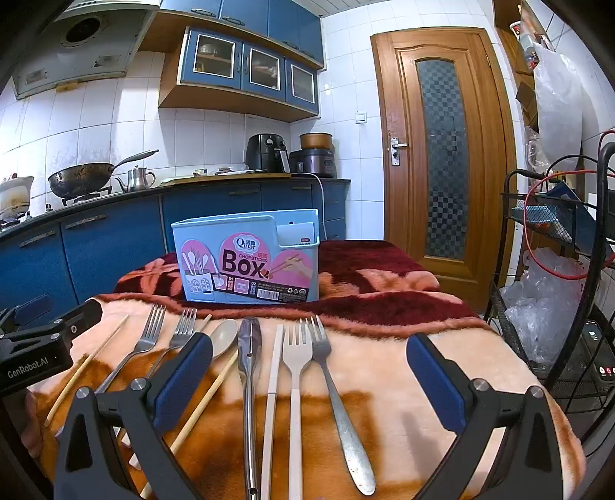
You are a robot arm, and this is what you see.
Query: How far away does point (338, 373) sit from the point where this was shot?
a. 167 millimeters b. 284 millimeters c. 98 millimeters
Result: a
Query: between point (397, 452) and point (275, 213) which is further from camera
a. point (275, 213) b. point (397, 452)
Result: a
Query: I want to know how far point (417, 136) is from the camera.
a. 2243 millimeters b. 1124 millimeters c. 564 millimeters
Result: b
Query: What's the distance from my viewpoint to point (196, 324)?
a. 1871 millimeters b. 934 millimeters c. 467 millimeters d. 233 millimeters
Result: d
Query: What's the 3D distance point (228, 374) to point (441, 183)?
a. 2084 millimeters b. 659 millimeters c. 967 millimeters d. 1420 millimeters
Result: d
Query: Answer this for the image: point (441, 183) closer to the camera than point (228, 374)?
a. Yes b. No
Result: b
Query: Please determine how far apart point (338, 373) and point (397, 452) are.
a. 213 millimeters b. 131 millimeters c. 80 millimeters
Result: c
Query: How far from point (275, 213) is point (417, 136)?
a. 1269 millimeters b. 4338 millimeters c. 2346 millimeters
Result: a
